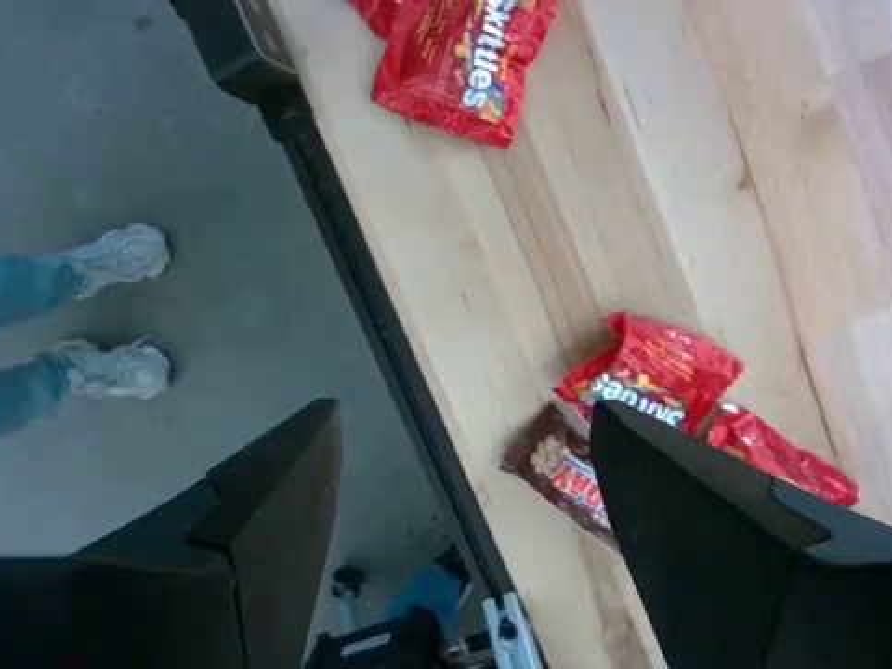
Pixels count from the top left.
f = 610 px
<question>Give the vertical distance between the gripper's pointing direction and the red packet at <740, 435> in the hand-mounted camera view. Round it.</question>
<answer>Just 0.10 meters down.</answer>
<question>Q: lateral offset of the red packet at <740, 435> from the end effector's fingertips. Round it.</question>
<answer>0.15 meters right.</answer>
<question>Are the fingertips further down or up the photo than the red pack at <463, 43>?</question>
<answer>In the photo, the fingertips appear further down.</answer>
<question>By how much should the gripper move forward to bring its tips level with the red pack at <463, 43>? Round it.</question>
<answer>Roughly 0.21 meters.</answer>
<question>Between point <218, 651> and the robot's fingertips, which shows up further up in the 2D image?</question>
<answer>In the 2D image, the robot's fingertips appear further up.</answer>
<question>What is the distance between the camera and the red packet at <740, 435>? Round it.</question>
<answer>The red packet at <740, 435> sits about 0.30 meters away.</answer>
